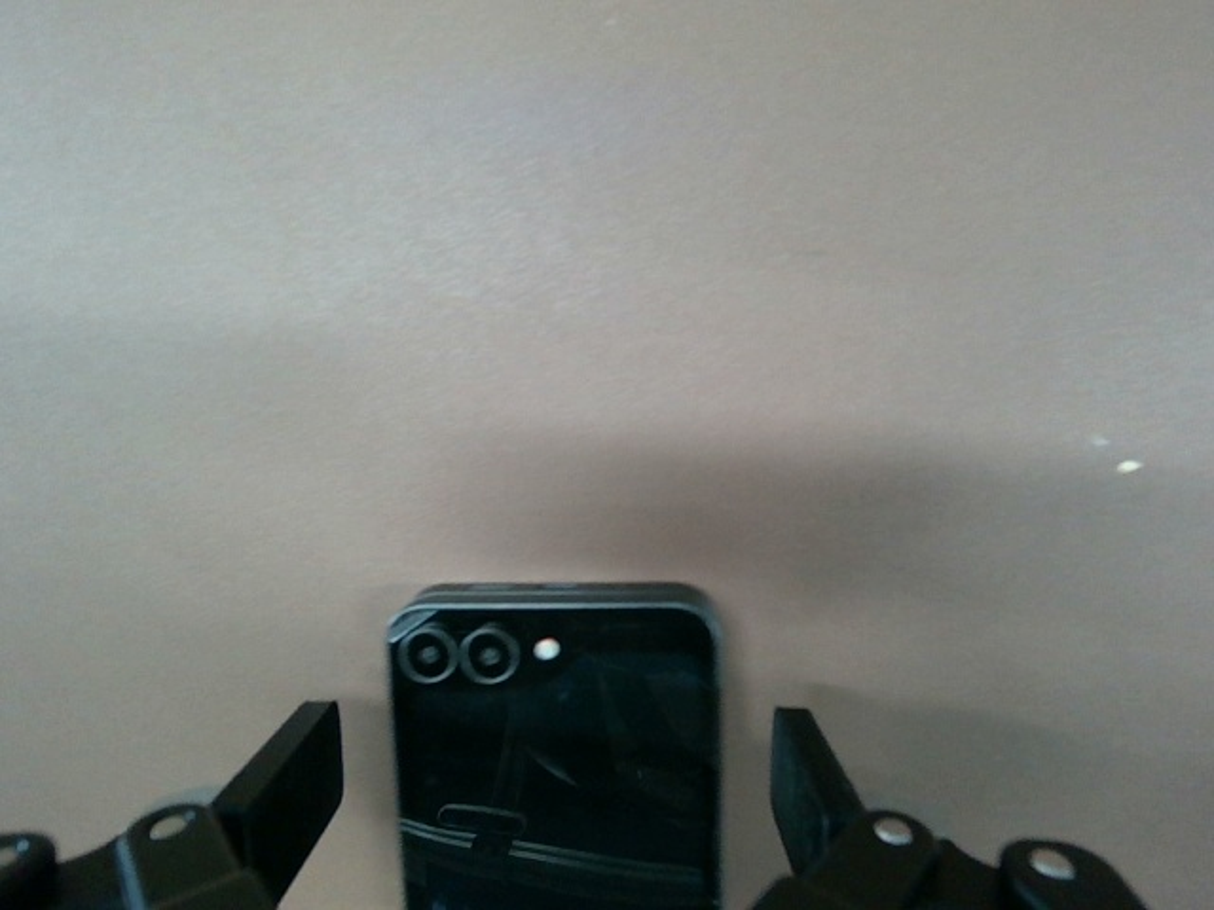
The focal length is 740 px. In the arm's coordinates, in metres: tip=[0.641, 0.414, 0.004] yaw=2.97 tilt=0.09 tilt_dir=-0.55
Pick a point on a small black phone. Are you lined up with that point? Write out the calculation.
Small black phone: at (558, 706)
Spot straight below the gripper: (563, 725)
Offset right in the image ≈ 0.000 m
Offset up in the image ≈ 0.008 m
Image right, in the arm's axes = (cos(yaw), sin(yaw)) = (cos(2.97), sin(2.97)) = (-0.985, 0.171)
Image up, in the arm's axes = (-sin(yaw), cos(yaw)) = (-0.171, -0.985)
Move = offset right * image right + offset up * image up = 0.000 * (-0.985, 0.171) + 0.008 * (-0.171, -0.985) = (-0.001, -0.008) m
Target = tip + move = (0.641, 0.414) + (-0.001, -0.008) = (0.640, 0.406) m
Distance to move = sqrt((-0.001)^2 + (-0.008)^2) = 0.008 m
Lined up (within 0.02 m)? 0.008 < 0.02, so yes
